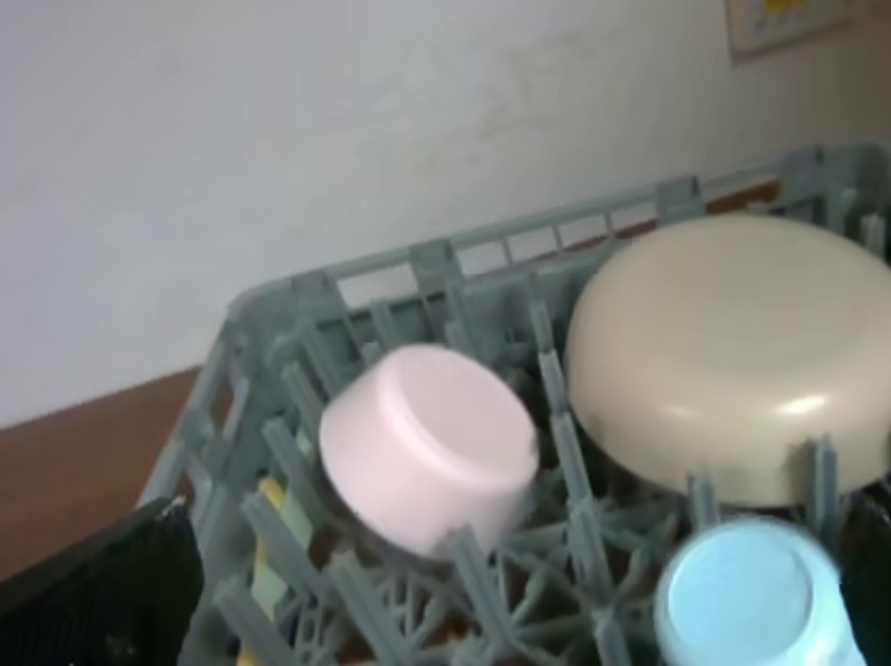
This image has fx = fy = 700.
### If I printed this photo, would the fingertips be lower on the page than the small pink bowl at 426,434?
Yes.

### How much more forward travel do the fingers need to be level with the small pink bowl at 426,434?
20.0 cm from the fingertips.

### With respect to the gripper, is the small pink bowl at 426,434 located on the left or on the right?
left

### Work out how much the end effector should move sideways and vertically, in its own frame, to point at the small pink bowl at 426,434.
It's 4.7 cm left and 13.4 cm down.

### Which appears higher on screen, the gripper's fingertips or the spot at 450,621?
The gripper's fingertips are higher in the picture.

